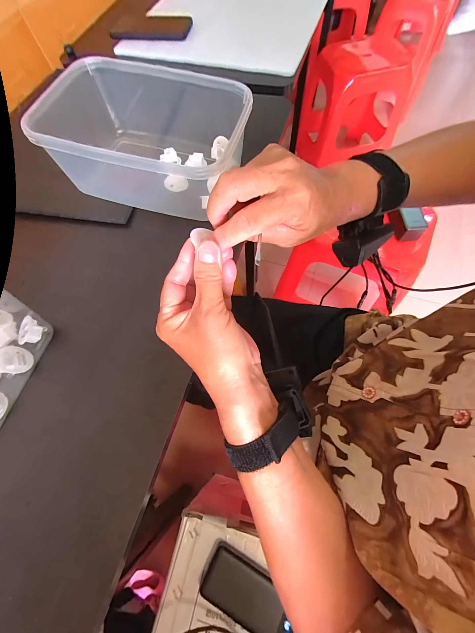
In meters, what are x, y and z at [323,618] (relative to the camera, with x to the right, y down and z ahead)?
(0.059, 0.205, 0.178)

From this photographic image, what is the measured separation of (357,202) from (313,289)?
67.7 centimetres

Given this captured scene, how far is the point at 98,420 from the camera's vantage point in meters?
0.266

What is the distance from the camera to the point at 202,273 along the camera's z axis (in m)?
0.199

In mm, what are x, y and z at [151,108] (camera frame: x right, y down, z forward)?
(-125, -303, 382)

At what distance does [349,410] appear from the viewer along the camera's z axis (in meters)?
0.277

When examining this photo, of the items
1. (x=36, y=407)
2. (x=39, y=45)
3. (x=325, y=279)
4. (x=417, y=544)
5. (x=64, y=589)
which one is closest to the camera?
(x=417, y=544)

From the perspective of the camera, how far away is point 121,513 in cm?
23.4

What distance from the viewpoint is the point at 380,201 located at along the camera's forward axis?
240mm

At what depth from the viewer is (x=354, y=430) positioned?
26.8cm

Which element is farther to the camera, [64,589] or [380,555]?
[64,589]

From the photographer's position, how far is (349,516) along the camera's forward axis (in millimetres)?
206

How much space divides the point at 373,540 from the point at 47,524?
0.272 m

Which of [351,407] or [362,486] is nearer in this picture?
[362,486]

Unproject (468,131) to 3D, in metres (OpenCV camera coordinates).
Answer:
(0.222, -0.178, 0.252)

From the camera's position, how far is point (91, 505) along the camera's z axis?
0.238 meters

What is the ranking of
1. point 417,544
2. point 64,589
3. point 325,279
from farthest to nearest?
point 325,279 → point 64,589 → point 417,544

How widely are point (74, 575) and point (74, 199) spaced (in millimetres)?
420

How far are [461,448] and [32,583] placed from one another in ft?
1.156

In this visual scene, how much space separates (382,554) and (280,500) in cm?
7.0

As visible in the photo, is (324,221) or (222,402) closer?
(222,402)

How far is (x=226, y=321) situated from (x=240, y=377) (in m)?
0.043

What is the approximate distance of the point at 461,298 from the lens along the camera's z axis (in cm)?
24.9
